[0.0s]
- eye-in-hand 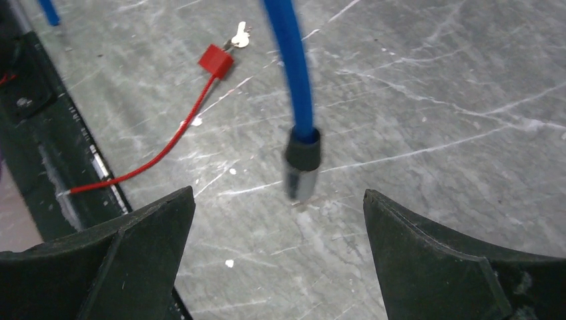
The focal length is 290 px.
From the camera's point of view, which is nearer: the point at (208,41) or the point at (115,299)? The closer one is the point at (115,299).
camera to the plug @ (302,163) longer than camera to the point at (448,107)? No
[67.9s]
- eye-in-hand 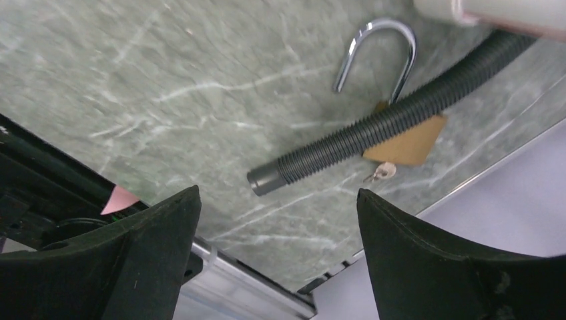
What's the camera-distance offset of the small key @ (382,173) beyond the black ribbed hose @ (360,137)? Roughly 0.058m.
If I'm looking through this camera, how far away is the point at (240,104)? It's about 0.220m away.
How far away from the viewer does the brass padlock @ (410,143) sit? Its depth is about 0.253m.
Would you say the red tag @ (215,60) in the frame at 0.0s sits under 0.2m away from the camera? No
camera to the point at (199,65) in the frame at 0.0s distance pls 0.369m from the camera.
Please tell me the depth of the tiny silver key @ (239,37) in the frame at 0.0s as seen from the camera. Maybe 0.364m.
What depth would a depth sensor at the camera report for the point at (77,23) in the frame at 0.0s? 0.405m or so.
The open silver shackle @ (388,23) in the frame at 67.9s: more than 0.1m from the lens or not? Yes
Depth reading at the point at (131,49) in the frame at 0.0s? Somewhere near 0.387m.
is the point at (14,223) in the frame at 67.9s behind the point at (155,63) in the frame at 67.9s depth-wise Yes
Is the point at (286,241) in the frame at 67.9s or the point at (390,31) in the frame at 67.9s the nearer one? The point at (390,31) in the frame at 67.9s is the nearer one.
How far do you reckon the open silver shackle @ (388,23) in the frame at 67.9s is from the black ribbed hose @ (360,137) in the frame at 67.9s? It comes to 0.084m.
